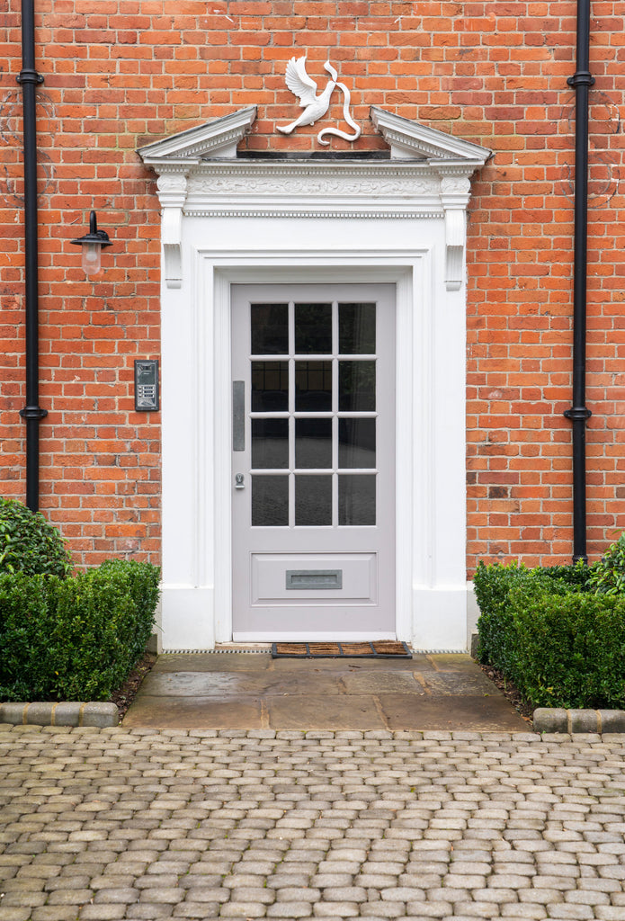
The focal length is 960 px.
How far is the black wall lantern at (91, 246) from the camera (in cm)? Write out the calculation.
Endpoints: (93, 211), (89, 274)
Real span ≈ 39.4 cm
Apparent span = √((93 − 89)² + (274 − 211)²) = 63 px
Distance = focal length × real span ÷ apparent span = 960 × 39.4 ÷ 63 = 600.4 cm
